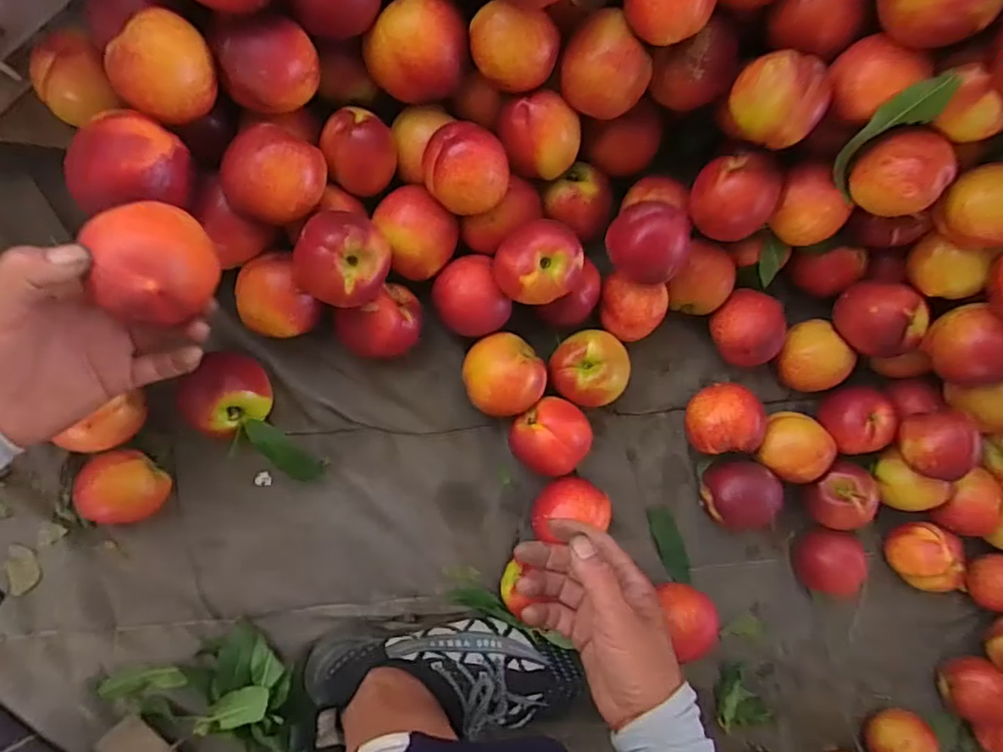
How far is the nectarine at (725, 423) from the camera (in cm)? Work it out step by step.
Edges: (684, 418), (766, 418)
True span: about 7.1 cm
Span in the image = 766 - 684 = 82 px
Focal length: about 610 px
Distance = focal length * true span / span in the image = 610 * 7.1 / 82 = 52.8 cm
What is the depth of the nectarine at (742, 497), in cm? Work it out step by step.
Edges: (699, 494), (784, 494)
True span: about 7.5 cm
Span in the image = 784 - 699 = 85 px
Distance = focal length * true span / span in the image = 610 * 7.5 / 85 = 53.8 cm
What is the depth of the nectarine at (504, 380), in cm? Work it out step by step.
Edges: (461, 375), (547, 375)
True span: about 7.0 cm
Span in the image = 547 - 461 = 86 px
Distance = focal length * true span / span in the image = 610 * 7.0 / 86 = 49.7 cm
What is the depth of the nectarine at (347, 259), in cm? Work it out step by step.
Edges: (292, 259), (391, 259)
True span: about 6.8 cm
Span in the image = 391 - 292 = 99 px
Distance = focal length * true span / span in the image = 610 * 6.8 / 99 = 41.9 cm
